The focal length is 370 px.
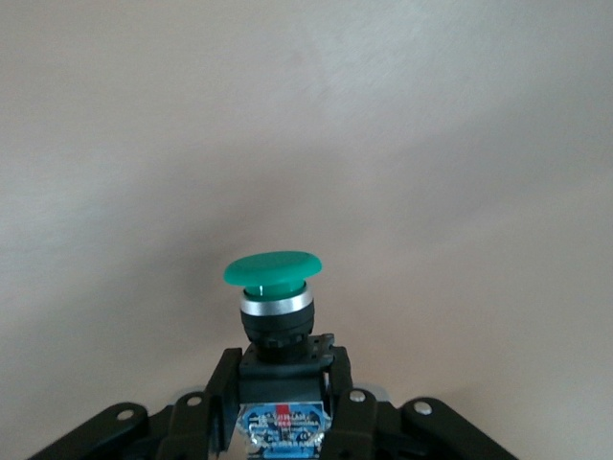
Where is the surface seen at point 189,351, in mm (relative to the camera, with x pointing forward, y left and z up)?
(324, 105, -105)

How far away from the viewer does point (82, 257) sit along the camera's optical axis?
0.961 feet

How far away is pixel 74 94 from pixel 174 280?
0.504ft

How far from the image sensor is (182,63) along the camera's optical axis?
0.26 meters

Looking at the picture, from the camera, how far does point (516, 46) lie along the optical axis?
264mm

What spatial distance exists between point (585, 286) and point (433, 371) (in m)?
0.15

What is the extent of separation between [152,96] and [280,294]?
0.20 m

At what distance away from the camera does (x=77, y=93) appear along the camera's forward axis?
25.8 centimetres

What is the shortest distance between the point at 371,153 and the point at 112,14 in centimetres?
20.1

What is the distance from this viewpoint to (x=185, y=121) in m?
0.27

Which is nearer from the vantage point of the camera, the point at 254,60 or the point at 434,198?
the point at 254,60

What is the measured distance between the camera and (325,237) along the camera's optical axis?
11.80 inches

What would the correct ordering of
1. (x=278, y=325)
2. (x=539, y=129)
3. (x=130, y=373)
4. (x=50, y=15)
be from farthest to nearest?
(x=130, y=373) → (x=539, y=129) → (x=50, y=15) → (x=278, y=325)

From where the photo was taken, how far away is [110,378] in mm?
327

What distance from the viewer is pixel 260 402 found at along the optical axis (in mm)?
138

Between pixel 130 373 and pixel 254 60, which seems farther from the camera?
pixel 130 373

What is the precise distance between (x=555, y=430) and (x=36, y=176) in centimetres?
52.7

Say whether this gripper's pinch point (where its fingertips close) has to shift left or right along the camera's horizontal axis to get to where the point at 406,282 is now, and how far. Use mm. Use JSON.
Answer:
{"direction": "right", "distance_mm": 94}

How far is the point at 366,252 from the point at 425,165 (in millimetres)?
83

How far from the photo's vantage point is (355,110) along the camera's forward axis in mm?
272

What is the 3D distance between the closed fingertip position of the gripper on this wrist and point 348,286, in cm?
15.7

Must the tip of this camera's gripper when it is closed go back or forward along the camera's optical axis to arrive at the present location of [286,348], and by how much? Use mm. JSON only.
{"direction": "back", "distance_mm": 22}

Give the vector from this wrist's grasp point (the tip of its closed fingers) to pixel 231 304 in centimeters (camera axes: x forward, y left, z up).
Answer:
(14.9, 5.4, -0.2)

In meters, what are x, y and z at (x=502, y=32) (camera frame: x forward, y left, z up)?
(0.261, -0.138, 0.142)

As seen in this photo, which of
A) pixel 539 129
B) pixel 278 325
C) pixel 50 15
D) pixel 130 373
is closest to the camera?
pixel 278 325

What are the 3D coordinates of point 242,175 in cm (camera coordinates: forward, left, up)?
(28.1, 5.0, 4.2)

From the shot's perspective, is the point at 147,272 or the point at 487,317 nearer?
the point at 147,272
